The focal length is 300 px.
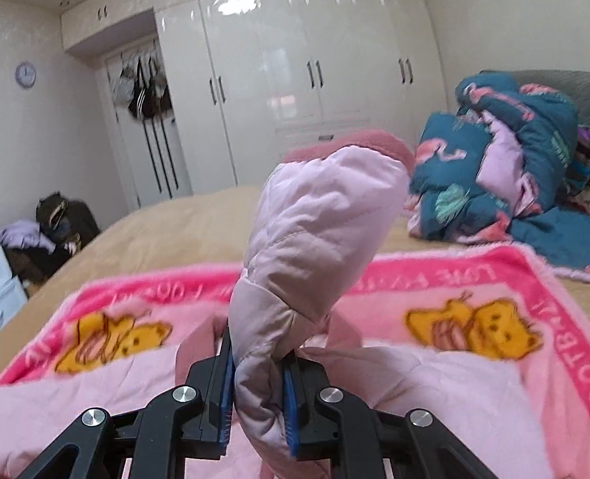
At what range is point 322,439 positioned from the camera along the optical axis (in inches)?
2.46

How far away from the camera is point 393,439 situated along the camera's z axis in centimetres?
6.1

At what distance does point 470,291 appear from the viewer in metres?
0.45

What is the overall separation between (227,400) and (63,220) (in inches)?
87.18

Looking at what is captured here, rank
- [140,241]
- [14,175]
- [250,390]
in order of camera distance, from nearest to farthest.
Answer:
[250,390], [140,241], [14,175]

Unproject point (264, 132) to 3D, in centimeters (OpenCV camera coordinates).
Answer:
(-23.3, -87.7, 230.6)

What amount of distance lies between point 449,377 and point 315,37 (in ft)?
8.22

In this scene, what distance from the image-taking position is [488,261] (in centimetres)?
52.6

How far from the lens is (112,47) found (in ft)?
7.33

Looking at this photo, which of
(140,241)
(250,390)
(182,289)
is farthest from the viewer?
(140,241)

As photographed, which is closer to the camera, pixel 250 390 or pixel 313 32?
pixel 250 390

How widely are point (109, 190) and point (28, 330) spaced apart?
2663 mm

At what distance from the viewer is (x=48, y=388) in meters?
0.27

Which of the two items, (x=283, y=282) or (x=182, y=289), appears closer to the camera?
(x=283, y=282)

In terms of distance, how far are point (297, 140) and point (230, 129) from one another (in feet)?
1.81

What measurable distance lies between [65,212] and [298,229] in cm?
224.6

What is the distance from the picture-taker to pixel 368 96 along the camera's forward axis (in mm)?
2226

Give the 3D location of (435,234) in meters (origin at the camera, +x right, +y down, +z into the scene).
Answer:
(0.340, -0.018, 0.658)

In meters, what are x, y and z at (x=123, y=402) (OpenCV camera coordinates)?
(-0.203, 0.197, 0.274)

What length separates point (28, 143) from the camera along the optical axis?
147.5 cm

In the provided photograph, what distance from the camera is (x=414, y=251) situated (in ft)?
2.09

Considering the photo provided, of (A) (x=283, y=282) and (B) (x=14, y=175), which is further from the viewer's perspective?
(B) (x=14, y=175)

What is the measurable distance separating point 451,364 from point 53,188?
8.740ft
